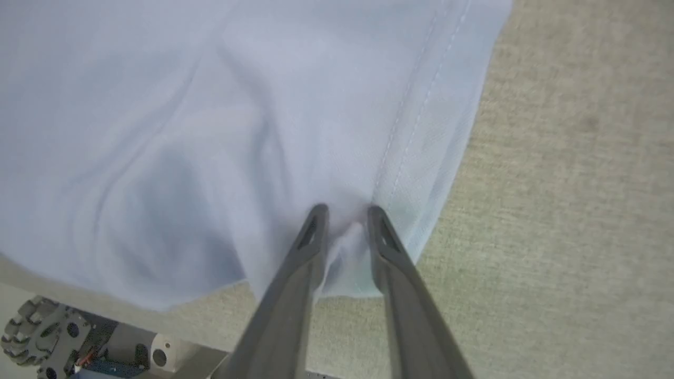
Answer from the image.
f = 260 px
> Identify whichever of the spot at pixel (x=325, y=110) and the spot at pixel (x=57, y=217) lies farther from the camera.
the spot at pixel (x=57, y=217)
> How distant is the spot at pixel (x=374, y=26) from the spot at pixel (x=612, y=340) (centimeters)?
approx 15.1 cm
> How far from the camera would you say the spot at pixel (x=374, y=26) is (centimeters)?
I'd estimate 9.0 cm.
